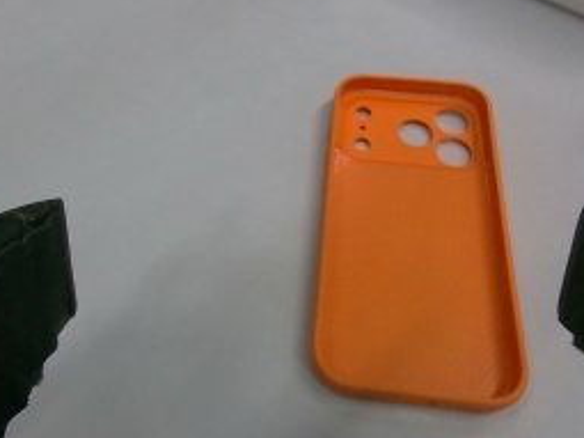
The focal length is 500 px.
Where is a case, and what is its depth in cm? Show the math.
Pixel: (415, 260)
Endpoints: (321, 243), (509, 243)
Size in pixels = 509 − 321 = 188 px
True size ≈ 7.7 cm
Distance = focal length × true size / size in pixels = 500 × 7.7 / 188 = 20.5 cm
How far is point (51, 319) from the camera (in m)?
0.08
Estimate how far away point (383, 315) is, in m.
0.19
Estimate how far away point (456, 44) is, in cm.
28.5
